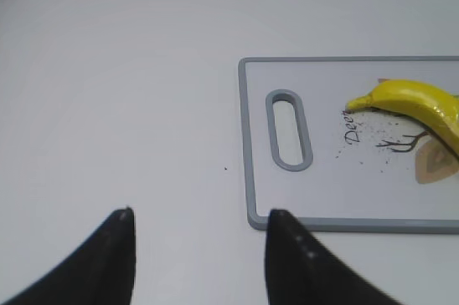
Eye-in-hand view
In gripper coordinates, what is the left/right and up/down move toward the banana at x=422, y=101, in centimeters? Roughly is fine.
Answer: 23 centimeters to the right, 4 centimeters down.
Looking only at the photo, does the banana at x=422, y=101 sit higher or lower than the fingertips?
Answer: Higher.
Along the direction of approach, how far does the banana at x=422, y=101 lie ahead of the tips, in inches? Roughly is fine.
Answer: 12 inches.
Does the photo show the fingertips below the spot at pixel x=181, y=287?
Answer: No.
